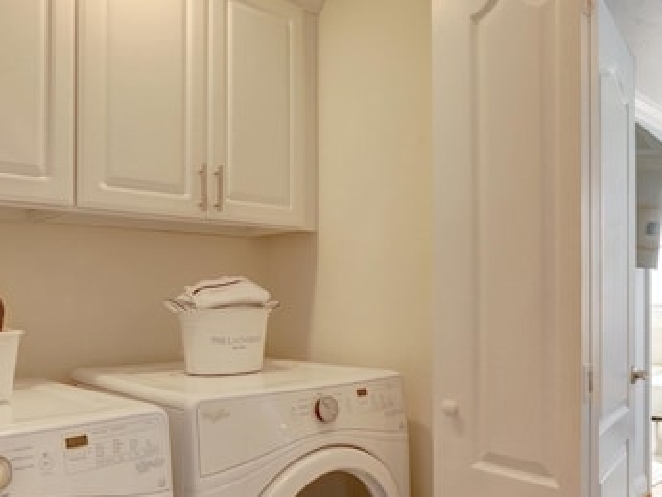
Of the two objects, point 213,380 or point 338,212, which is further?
point 338,212

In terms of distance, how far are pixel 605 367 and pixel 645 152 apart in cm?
148

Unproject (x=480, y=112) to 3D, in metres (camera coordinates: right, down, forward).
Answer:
(0.35, -0.31, 1.41)

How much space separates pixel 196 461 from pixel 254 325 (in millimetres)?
532

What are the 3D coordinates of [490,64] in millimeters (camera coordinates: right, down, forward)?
(367, -419, 1391)

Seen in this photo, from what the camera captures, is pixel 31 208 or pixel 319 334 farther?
pixel 319 334

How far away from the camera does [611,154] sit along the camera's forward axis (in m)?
1.69

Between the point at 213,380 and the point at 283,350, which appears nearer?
the point at 213,380

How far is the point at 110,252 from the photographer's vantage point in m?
1.85

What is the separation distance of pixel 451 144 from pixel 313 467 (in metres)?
0.85

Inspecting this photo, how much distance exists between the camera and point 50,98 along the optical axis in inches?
57.5

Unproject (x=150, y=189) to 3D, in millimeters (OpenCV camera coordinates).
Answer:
(-504, -160, 1622)

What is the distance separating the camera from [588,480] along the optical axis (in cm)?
115

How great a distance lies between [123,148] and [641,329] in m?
2.65

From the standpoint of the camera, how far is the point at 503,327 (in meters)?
1.30

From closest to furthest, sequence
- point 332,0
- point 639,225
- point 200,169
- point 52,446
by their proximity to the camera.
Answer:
point 52,446 < point 200,169 < point 332,0 < point 639,225

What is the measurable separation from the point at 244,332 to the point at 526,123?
885mm

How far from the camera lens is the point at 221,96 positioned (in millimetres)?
1790

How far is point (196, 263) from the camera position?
2054mm

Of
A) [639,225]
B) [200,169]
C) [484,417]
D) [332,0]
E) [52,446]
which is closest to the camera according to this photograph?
[52,446]

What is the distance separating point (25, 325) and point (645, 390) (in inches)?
107

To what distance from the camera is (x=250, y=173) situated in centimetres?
184

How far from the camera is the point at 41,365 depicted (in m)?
1.66
